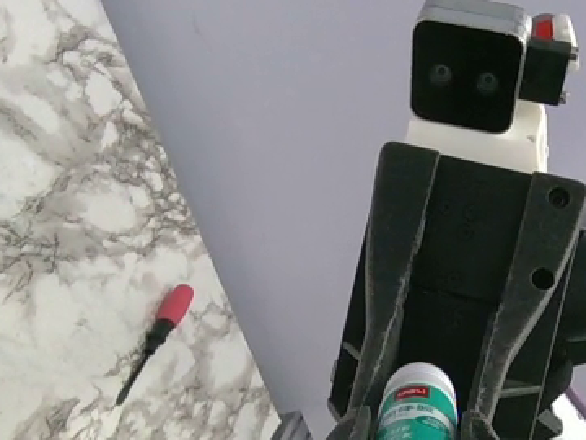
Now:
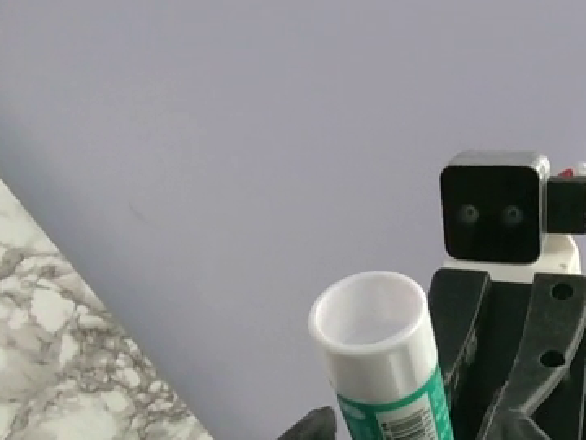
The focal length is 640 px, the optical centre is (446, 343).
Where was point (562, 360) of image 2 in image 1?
moved
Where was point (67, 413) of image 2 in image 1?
[99, 192]
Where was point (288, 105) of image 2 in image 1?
out of view
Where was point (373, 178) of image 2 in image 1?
hidden
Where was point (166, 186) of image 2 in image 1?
[234, 14]
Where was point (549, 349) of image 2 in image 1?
moved
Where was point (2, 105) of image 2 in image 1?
out of view
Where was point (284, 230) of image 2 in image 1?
[330, 91]
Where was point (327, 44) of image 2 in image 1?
out of view
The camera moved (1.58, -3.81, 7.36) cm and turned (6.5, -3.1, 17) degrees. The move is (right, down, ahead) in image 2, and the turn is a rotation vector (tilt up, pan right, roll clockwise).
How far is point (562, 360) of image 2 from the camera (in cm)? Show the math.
Same point in image 1: it moved, so can't triangulate
Depth ≈ 20.7 cm
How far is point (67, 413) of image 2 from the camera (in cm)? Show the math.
Same point in image 1: (99, 192)
Lens distortion: small
Corrected for the turn = (99, 192) rotated by (-6.5, 3.1, -17) degrees = (129, 367)
Shift in x = 129 − 67 = 62 px
Pixels from centre = 129 − 446 = -317 px
Depth = (focal length × move right − pixels from centre × move ahead) ÷ shift = (640 × 1.58 − (-317) × 7.36) ÷ 62 = (1011.2 − (-2333.12)) ÷ 62 = 3344.32 ÷ 62 = 53.9 cm
